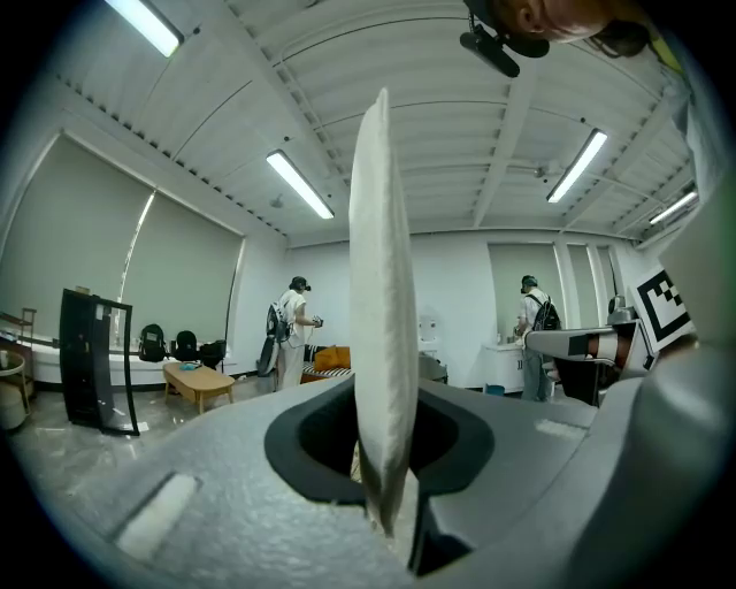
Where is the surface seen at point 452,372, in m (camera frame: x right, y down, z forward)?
(1.297, 1.283, 2.452)

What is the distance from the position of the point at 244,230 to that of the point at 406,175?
114.21 inches

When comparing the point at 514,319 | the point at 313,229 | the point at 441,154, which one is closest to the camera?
the point at 441,154

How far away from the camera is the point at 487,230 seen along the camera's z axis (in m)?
2.71

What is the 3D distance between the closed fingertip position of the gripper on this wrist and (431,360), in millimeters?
1845

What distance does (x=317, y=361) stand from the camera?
8.304 feet

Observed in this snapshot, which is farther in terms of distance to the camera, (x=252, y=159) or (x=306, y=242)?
(x=306, y=242)

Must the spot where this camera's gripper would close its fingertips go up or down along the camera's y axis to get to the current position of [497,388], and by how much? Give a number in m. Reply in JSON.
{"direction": "down", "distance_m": 1.234}

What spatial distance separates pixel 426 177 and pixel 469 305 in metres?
2.01

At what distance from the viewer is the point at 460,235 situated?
2837 millimetres

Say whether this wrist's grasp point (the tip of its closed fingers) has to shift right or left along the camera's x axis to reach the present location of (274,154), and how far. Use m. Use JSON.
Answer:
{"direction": "left", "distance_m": 0.894}

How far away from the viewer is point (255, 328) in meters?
2.95

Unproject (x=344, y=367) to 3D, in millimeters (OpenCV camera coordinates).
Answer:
(-411, 1215, 2609)

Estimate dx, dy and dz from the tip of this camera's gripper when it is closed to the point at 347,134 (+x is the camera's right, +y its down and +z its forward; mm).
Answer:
(-237, -1658, 1297)

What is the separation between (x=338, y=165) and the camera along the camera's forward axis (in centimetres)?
182.2

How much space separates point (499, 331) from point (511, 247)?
1.52 metres

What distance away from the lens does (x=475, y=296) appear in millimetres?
2578

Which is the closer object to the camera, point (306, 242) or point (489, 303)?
point (489, 303)

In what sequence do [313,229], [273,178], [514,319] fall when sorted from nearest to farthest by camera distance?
[273,178]
[514,319]
[313,229]

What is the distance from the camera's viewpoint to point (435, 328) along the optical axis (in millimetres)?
2669

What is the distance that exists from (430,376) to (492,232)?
2.70 metres

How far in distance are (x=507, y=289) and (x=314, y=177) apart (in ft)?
11.24

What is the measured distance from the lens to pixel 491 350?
211.1 centimetres

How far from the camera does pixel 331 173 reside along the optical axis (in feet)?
5.81

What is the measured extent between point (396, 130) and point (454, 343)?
2911 millimetres

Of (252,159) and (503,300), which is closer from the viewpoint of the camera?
(252,159)

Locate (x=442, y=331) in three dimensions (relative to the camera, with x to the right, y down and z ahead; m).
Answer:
(1.149, 0.654, 2.628)
